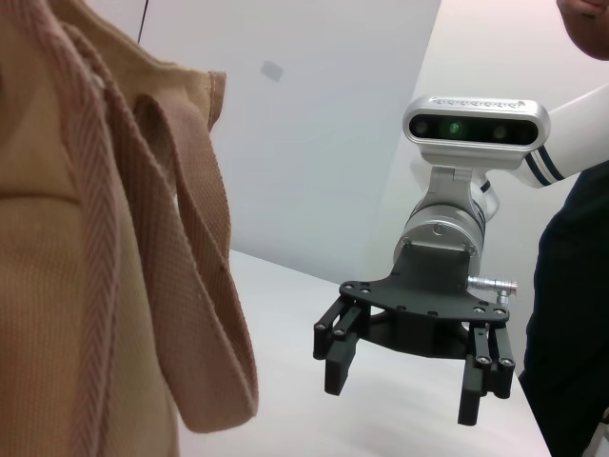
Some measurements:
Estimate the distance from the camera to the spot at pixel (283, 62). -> 78.3 centimetres.
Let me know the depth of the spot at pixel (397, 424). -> 40.0 centimetres.
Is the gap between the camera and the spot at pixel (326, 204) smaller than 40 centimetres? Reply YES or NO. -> NO.
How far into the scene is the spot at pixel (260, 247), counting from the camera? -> 82.5 centimetres.
